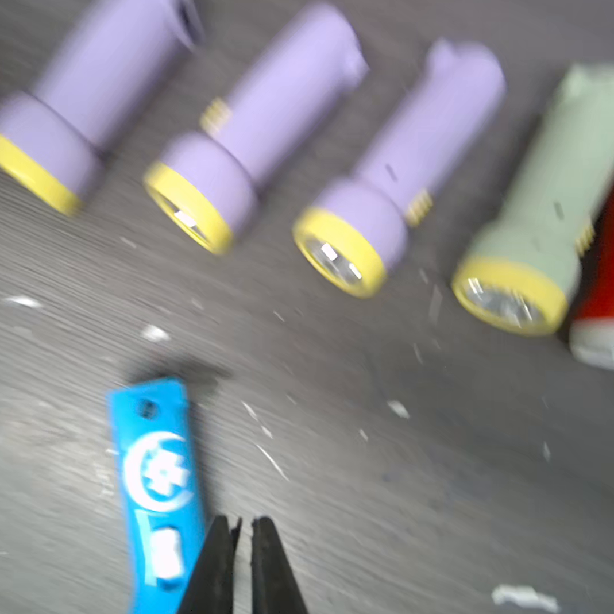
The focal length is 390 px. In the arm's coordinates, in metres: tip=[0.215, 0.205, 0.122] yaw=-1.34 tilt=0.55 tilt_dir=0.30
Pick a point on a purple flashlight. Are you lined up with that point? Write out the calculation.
Purple flashlight: pixel (352, 228)
Spot straight below the gripper: (261, 436)
Error right in the picture ~ 0.040 m
Error up in the picture ~ 0.090 m
Picture right, in the arm's axes = (cos(yaw), sin(yaw)) = (cos(-1.34), sin(-1.34)) = (0.229, -0.973)
Picture up, in the arm's axes = (-sin(yaw), cos(yaw)) = (0.973, 0.229)
Move = error right * picture right + error up * picture up = 0.040 * (0.229, -0.973) + 0.090 * (0.973, 0.229) = (0.097, -0.018) m
New position = tip + move = (0.215, 0.205) + (0.097, -0.018) = (0.312, 0.187) m
Length of the move = sqrt(0.097**2 + (-0.018)**2) = 0.099 m
Lined up (within 0.02 m)? 0.099 >= 0.02, so no
